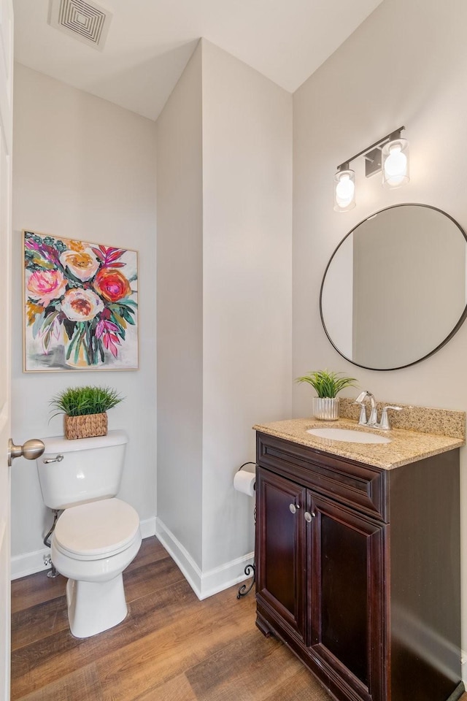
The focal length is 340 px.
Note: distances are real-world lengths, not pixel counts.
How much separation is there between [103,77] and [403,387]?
238 cm

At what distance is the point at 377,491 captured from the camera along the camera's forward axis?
3.31 ft

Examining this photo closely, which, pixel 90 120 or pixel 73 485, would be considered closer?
pixel 73 485

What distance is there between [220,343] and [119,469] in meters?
0.93

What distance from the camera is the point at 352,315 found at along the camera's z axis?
66.2 inches

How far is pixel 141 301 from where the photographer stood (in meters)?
2.26

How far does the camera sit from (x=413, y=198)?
1428mm

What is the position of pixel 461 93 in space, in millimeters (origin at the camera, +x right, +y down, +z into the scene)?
(858, -966, 1267)

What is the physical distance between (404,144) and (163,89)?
155 cm

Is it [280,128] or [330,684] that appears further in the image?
[280,128]

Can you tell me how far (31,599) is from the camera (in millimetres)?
1669

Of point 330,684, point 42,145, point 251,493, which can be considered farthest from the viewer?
point 42,145

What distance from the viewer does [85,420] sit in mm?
1883

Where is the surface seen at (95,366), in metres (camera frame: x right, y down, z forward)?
(-0.85, 0.10, 2.06)

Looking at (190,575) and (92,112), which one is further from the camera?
(92,112)

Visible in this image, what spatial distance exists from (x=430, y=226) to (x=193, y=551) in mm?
1928

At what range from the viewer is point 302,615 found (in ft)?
4.13

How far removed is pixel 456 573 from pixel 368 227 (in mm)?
1455

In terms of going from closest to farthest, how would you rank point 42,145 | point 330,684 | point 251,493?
point 330,684 → point 251,493 → point 42,145

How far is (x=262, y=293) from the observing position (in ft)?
6.33

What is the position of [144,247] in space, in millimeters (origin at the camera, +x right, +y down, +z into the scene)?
(-602, -696, 2283)

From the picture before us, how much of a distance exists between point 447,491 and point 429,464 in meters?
0.17

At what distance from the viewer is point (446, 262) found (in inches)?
52.1
